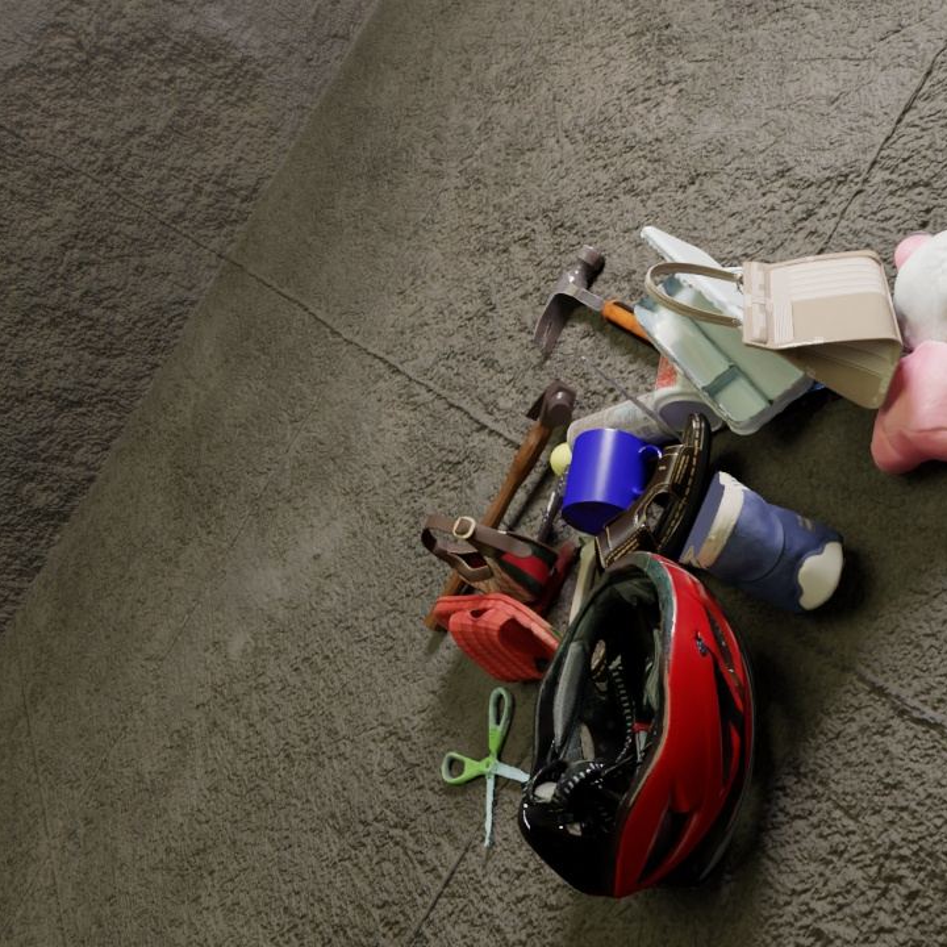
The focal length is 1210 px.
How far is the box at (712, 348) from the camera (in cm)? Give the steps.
Opposite edges: (641, 228), (777, 415)
Physical span parallel to the image plane ≈ 20.9 cm
Span in the image = √((777 − 641)² + (415 − 228)²) = 231 px
Depth = focal length × physical span ÷ span in the image = 1210 × 20.9 ÷ 231 = 109.5 cm
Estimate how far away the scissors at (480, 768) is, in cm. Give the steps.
Opposite edges: (505, 687), (484, 847)
Physical span parallel to the image plane ≈ 16.3 cm
Span in the image = √((505 − 484)² + (847 − 687)²) = 161 px
Depth = focal length × physical span ÷ span in the image = 1210 × 16.3 ÷ 161 = 122.5 cm
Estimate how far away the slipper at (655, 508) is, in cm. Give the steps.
Opposite edges: (710, 428), (602, 568)
Physical span parallel to the image plane ≈ 16.4 cm
Span in the image = √((710 − 602)² + (568 − 428)²) = 177 px
Depth = focal length × physical span ÷ span in the image = 1210 × 16.4 ÷ 177 = 112.1 cm
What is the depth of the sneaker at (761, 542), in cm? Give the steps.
Opposite edges: (698, 515), (839, 580)
Physical span parallel to the image plane ≈ 13.3 cm
Span in the image = √((839 − 698)² + (580 − 515)²) = 155 px
Depth = focal length × physical span ÷ span in the image = 1210 × 13.3 ÷ 155 = 103.8 cm
